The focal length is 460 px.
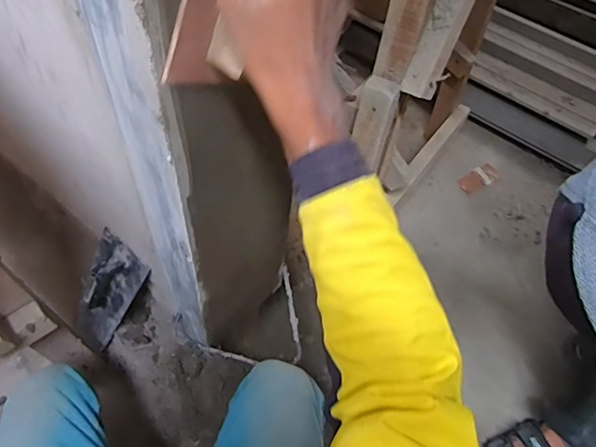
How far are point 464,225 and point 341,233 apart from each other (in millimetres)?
1028

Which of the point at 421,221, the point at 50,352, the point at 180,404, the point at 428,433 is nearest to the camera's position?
the point at 428,433

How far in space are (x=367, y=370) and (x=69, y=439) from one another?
501mm

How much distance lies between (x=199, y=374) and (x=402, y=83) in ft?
2.19

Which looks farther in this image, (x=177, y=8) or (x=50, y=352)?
(x=50, y=352)

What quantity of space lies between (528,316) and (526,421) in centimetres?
21.8

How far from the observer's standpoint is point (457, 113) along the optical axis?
124.4 centimetres

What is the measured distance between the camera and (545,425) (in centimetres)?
88.2

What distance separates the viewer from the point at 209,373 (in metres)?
0.92

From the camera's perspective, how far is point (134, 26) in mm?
302

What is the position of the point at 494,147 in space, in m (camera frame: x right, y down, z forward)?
(0.552, -0.213, 1.315)

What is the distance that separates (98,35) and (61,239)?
86.8 cm

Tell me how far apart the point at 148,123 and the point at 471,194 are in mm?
1083

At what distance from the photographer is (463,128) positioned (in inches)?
53.83

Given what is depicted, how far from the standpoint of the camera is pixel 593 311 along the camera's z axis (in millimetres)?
289

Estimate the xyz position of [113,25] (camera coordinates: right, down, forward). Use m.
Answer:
(-0.131, -0.140, 0.322)

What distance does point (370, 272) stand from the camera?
0.30 m

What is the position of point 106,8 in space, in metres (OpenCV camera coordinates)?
(-0.133, -0.149, 0.314)

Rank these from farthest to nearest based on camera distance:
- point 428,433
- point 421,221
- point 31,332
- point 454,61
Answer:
point 421,221
point 454,61
point 31,332
point 428,433

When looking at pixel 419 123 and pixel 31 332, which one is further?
pixel 419 123

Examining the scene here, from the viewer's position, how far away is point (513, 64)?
1509mm

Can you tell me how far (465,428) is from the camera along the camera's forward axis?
0.28 metres

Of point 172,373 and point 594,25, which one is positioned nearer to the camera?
point 172,373
